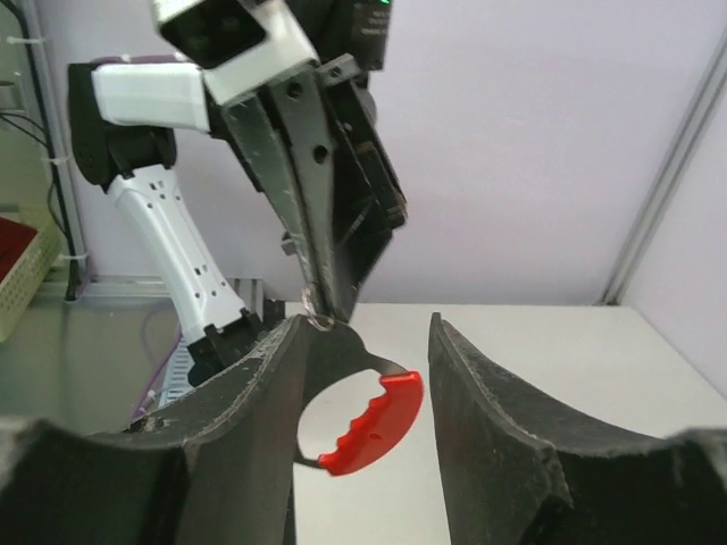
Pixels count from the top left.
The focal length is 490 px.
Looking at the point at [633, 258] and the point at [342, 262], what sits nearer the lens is the point at [342, 262].
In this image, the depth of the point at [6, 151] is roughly 30.5 in.
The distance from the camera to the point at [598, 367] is 31.8 in.
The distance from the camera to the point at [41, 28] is 24.5 in.
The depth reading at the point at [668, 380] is 31.5 in.
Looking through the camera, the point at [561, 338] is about 33.9 in away.
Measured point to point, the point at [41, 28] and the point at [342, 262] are 25.1 in apart.
